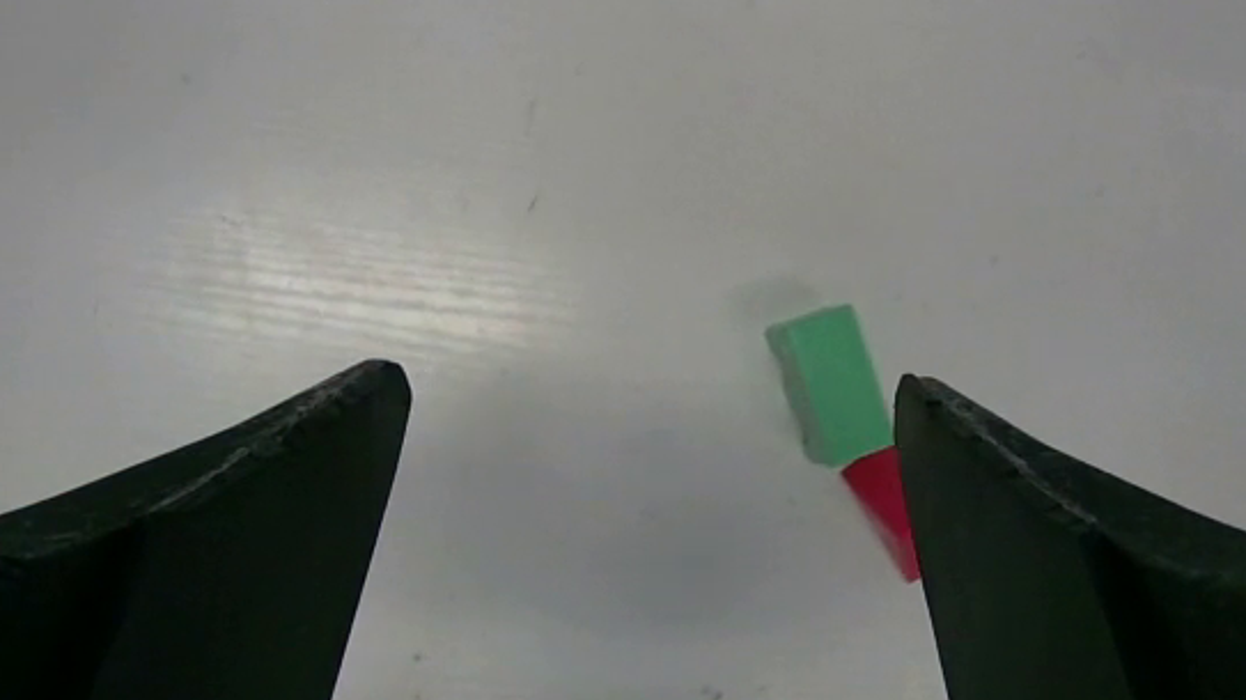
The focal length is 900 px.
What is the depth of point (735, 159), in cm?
38.4
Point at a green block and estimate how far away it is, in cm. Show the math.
Position in the image: (831, 389)
Endpoints: (807, 314), (855, 458)
Apparent size = √((855 - 807)² + (458 - 314)²) = 152 px
Actual size ≈ 5.9 cm
Depth = focal length × actual size / apparent size = 900 × 5.9 / 152 = 34.9 cm
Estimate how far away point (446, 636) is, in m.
0.345
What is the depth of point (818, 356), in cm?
35.5
